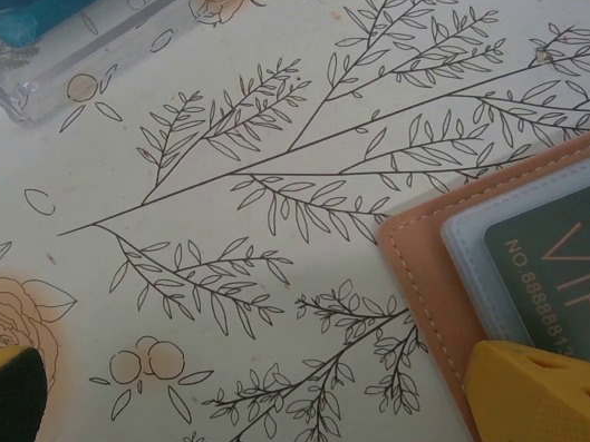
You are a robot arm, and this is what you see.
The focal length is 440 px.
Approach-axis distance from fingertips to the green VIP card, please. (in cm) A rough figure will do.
1cm

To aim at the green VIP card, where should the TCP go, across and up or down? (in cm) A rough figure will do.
right by 6cm, up by 2cm

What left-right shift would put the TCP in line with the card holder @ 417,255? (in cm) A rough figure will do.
right by 4cm

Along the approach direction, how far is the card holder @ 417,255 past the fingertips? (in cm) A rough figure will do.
2cm

